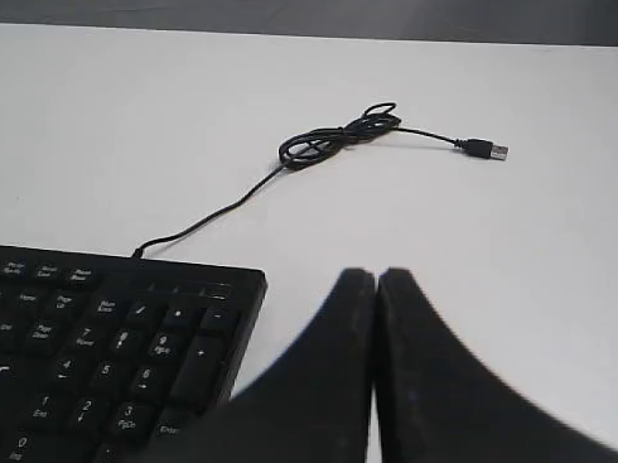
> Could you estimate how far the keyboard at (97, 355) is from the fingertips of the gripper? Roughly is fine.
0.21 m.
